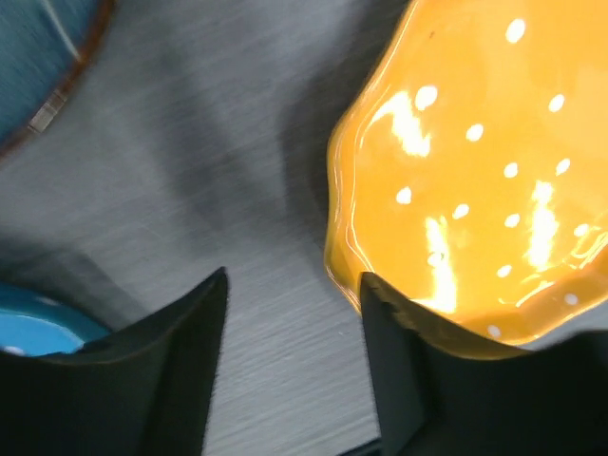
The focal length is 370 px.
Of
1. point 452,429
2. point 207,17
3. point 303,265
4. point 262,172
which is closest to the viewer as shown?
point 452,429

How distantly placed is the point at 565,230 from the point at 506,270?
0.114ft

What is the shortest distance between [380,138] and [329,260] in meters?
0.054

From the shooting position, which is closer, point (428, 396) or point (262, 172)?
point (428, 396)

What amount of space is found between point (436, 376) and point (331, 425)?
20.9 cm

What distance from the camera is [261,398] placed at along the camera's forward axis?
0.714 feet

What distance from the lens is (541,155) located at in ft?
0.529

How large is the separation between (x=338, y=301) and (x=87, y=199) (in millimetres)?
122

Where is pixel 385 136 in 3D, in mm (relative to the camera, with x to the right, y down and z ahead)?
(30, -35, 141)

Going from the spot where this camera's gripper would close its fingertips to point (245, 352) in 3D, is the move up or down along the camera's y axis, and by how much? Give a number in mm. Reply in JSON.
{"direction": "down", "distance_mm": 46}

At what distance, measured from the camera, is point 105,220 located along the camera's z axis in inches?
5.64

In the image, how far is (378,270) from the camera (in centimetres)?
17.4

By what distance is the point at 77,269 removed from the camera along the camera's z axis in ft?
0.495

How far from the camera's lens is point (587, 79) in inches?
5.83

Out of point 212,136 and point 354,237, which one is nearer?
point 212,136

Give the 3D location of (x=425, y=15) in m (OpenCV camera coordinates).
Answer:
(0.040, -0.071, 0.122)

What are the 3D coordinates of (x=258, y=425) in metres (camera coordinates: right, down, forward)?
(-0.029, 0.121, 0.230)

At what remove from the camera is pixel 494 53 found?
0.439 feet

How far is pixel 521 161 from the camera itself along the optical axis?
161 millimetres

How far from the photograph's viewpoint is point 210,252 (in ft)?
0.528

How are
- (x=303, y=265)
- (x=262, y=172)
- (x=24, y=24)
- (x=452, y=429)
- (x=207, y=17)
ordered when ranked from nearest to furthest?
(x=452, y=429) < (x=24, y=24) < (x=207, y=17) < (x=262, y=172) < (x=303, y=265)

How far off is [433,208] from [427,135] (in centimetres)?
3.4

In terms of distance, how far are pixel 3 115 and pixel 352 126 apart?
0.344 ft

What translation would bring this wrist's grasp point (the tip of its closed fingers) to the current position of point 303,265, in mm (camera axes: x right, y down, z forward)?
(3, -2, 26)

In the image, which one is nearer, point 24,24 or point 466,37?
point 24,24

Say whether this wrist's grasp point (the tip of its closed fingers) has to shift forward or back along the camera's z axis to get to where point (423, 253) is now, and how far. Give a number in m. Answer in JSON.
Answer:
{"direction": "forward", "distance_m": 0.026}

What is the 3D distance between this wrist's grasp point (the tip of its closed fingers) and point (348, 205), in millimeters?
35
